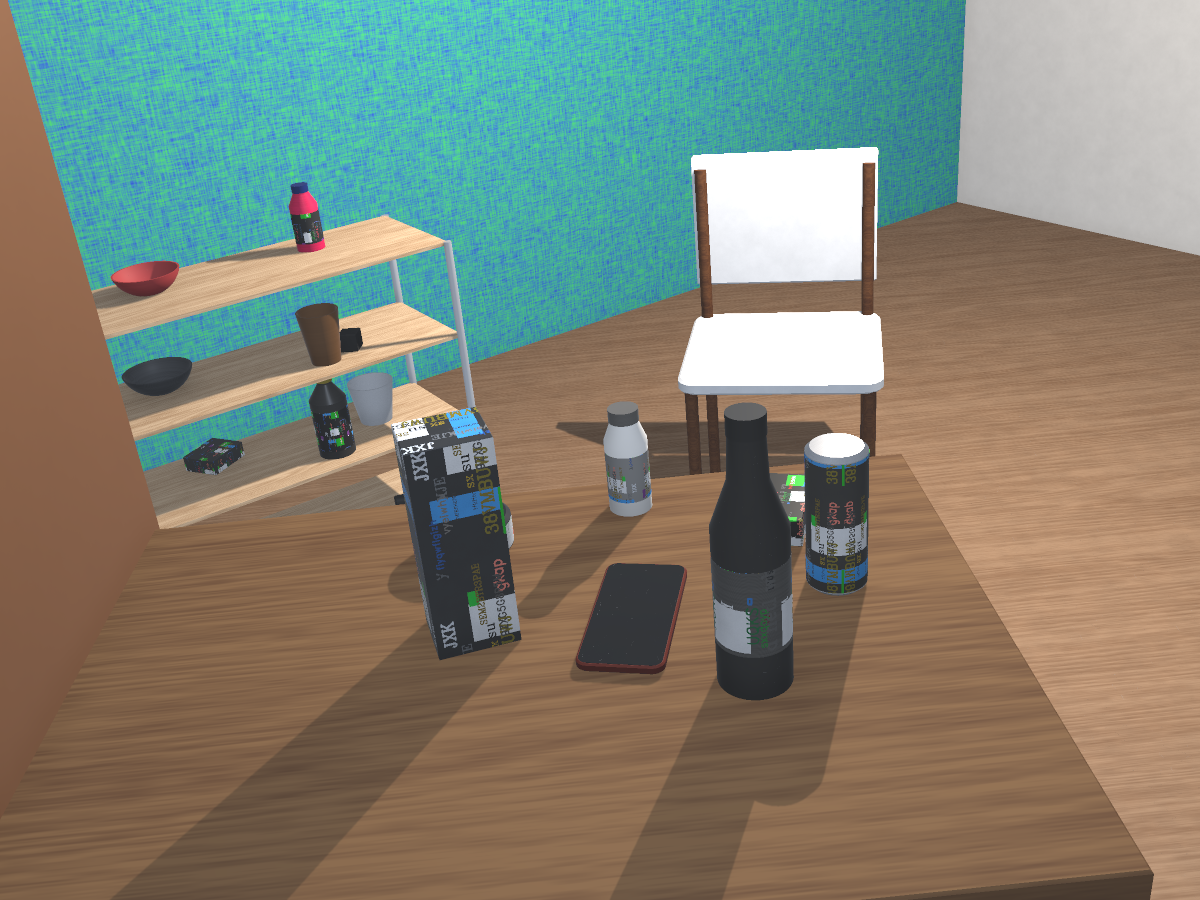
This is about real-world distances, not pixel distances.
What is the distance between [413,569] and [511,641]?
164mm

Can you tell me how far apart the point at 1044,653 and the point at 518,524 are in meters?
1.607

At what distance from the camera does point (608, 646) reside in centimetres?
101.0

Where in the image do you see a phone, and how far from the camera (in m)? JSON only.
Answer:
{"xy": [633, 619], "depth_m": 1.041}

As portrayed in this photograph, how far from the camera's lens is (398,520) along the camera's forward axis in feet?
4.088

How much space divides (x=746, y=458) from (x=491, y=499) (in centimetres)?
22.1

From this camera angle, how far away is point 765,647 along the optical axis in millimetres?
923

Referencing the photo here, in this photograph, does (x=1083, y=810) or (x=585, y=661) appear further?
(x=585, y=661)

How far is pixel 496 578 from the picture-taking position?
100.9cm

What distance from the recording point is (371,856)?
0.834 meters

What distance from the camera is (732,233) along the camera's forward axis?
289.5 centimetres

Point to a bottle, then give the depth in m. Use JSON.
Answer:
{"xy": [751, 566], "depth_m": 0.890}

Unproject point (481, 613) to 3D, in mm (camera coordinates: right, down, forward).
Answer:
(-98, 135, 1019)

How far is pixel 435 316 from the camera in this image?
3.942 m

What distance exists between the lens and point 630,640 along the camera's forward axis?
101.4 centimetres

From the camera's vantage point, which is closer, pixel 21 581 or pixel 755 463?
pixel 755 463

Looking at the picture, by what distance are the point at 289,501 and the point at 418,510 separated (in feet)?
8.063

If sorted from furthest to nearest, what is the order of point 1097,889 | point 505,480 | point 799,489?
point 505,480
point 799,489
point 1097,889

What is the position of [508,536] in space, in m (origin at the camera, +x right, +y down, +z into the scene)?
(-0.086, 0.082, 1.165)
